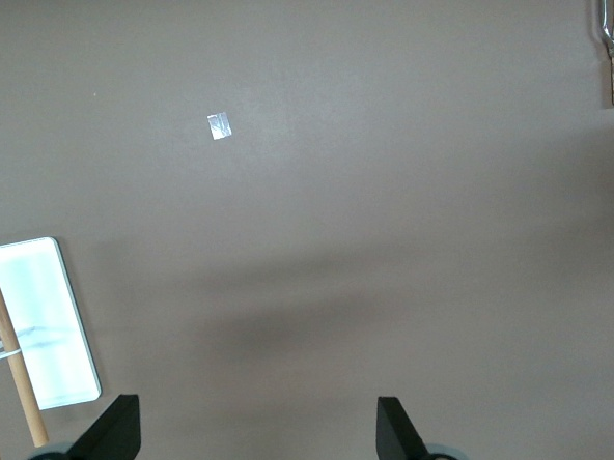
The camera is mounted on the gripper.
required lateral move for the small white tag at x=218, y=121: Left.
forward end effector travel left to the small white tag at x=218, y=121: 37 centimeters.
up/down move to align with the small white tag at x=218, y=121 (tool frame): Up by 20 centimeters.
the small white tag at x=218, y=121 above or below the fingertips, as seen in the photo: Above.
